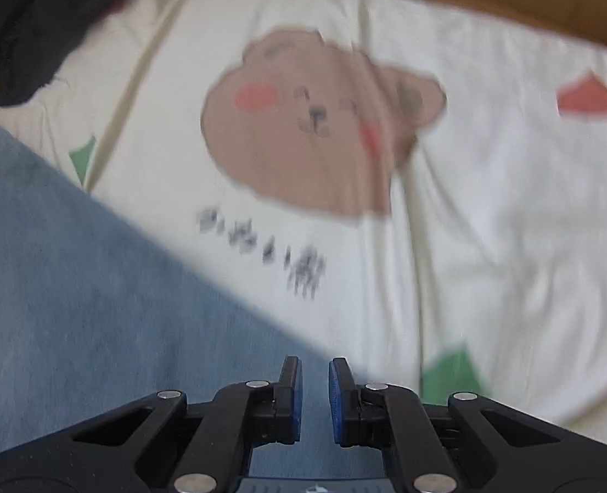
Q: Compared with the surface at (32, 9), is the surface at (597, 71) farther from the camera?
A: No
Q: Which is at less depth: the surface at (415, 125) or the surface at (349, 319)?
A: surface at (349, 319)
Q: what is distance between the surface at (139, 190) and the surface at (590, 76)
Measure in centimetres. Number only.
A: 41.5
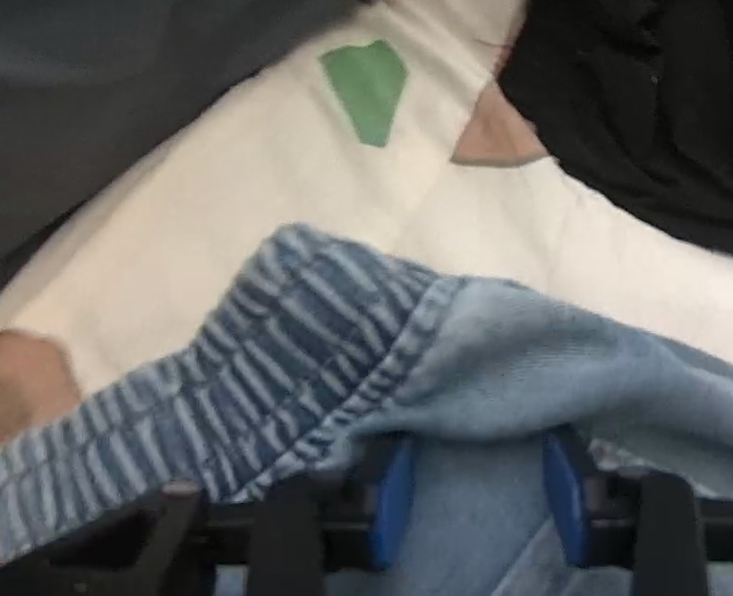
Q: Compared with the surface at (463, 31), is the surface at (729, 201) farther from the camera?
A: No
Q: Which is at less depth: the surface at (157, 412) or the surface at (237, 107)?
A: surface at (157, 412)
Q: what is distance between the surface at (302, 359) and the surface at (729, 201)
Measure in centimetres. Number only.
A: 18.7
